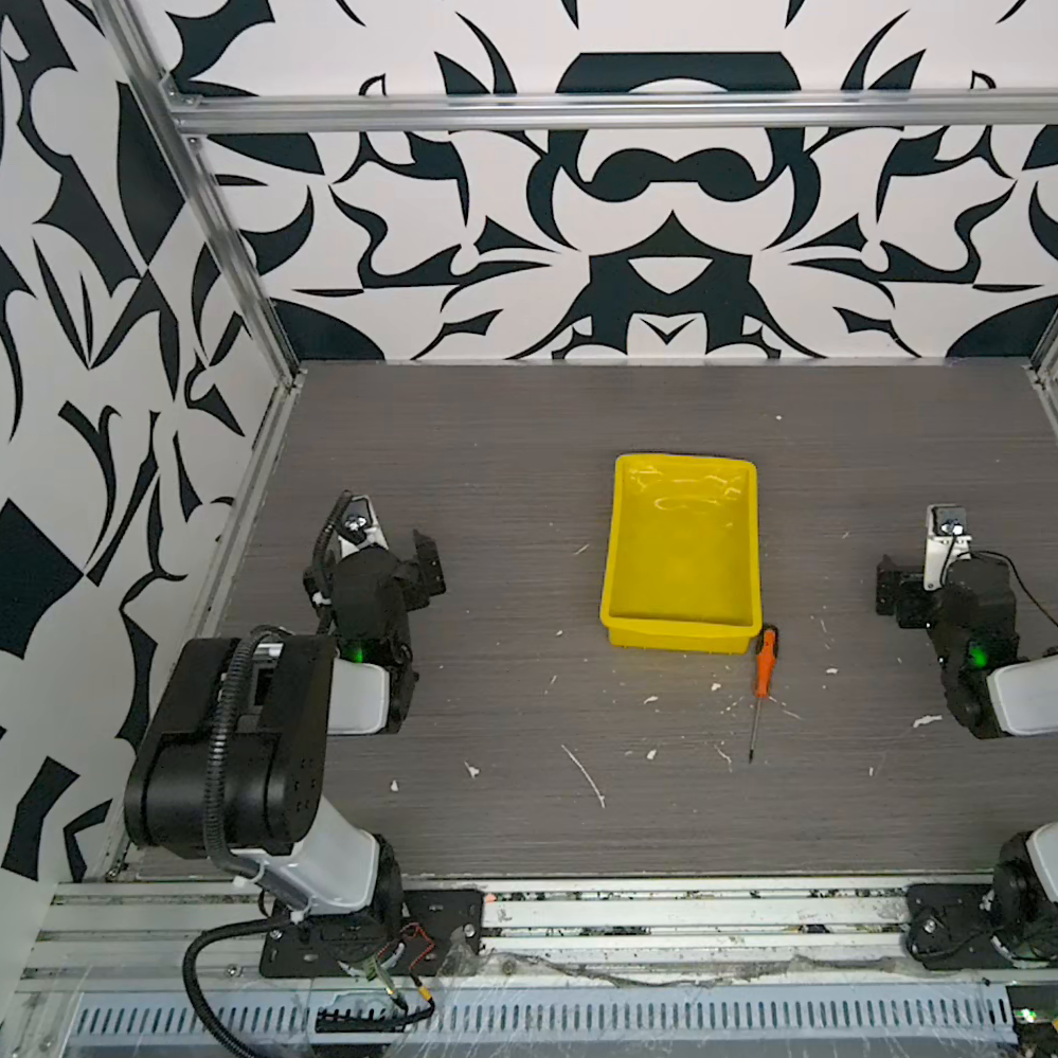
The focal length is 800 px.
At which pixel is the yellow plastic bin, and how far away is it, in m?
(681, 569), 1.018 m
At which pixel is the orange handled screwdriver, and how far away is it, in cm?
(768, 638), 92.7 cm
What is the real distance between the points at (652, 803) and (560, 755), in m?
0.110
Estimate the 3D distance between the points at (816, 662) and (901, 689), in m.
0.103
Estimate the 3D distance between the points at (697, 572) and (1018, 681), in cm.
42.5
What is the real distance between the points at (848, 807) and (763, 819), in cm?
9.2
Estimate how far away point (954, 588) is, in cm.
76.1
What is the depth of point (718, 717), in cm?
89.2
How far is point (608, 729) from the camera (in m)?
0.885
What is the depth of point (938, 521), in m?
0.846
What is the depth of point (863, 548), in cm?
106.6
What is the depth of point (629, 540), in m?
1.041
